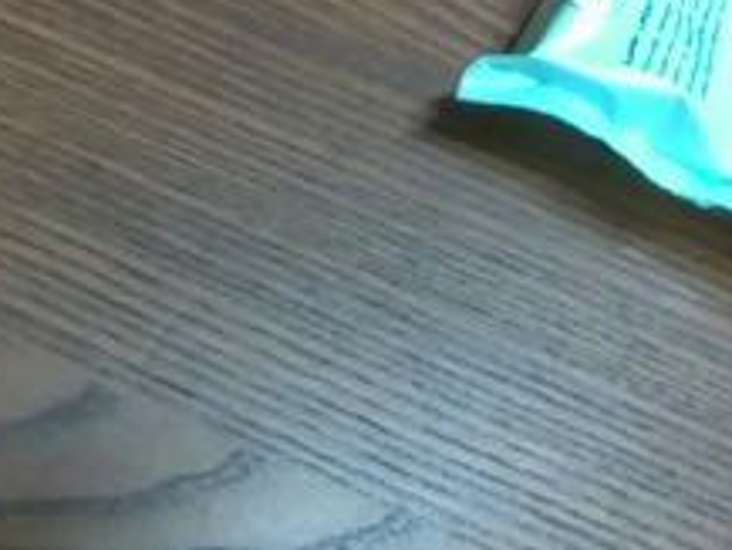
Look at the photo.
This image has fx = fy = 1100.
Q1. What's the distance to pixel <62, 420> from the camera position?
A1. 202 millimetres

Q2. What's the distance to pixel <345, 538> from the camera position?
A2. 208 millimetres

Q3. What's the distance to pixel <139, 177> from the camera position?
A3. 218 millimetres

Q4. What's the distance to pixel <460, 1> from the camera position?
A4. 246 millimetres

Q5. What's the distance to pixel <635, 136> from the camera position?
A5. 217 millimetres

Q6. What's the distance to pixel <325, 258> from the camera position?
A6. 222 millimetres

